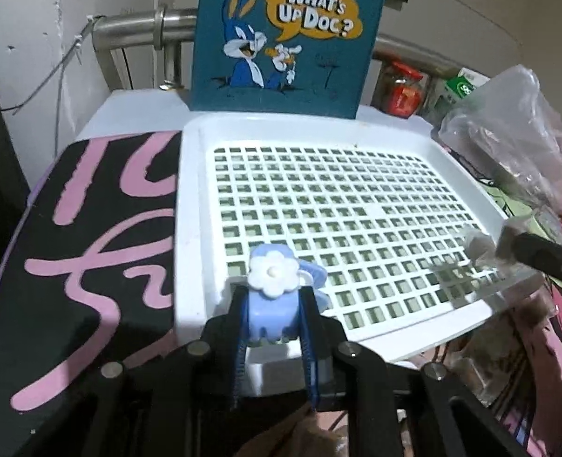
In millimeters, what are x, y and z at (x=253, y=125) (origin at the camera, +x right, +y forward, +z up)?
(-28, 283, 107)

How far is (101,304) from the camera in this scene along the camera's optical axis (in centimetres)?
14.9

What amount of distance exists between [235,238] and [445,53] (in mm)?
2129

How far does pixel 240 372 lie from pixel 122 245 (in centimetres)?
14.7

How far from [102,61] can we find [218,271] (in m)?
0.463

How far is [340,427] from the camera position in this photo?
12.6 centimetres

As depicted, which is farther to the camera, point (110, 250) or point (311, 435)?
point (110, 250)

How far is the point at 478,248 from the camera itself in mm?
212

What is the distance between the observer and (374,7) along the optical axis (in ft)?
1.011

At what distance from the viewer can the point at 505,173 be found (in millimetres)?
348

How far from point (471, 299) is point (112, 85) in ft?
2.113

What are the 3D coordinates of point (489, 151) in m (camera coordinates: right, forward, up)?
(0.335, 0.358, 0.120)

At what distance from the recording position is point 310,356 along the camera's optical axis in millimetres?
79

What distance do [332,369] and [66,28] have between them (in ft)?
1.414

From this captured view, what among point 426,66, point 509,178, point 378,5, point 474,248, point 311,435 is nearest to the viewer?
point 311,435

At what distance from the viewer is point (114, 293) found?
157 millimetres

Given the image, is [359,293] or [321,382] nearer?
[321,382]

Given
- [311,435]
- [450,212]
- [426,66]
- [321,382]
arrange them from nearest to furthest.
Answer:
[321,382] → [311,435] → [450,212] → [426,66]

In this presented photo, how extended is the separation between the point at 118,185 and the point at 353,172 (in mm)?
228

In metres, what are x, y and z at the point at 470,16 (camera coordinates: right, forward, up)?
(1.352, 1.252, 1.474)

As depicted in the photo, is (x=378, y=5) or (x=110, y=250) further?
(x=378, y=5)

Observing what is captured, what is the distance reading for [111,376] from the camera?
0.202 feet

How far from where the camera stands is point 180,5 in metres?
1.046
